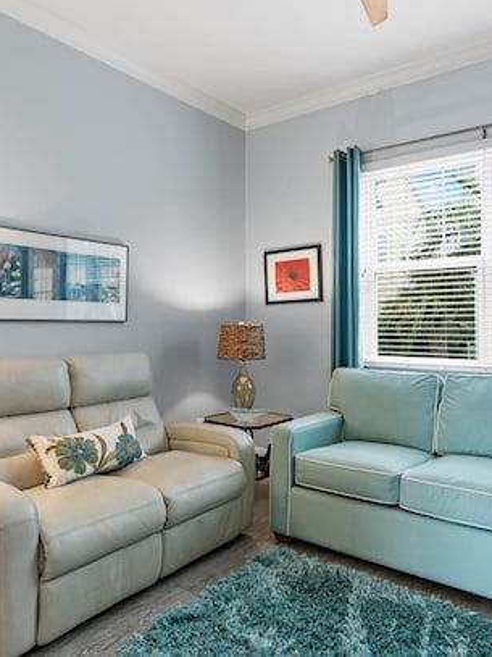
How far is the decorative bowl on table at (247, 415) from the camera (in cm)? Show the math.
Endpoints: (228, 413), (267, 414)
Real size ≈ 26.3 cm
Apparent size = √((267 − 228)² + (414 − 413)²) = 39 px
Focal length ≈ 530 px
Distance from the camera = focal length × real size / apparent size = 530 × 26.3 / 39 = 357.4 cm
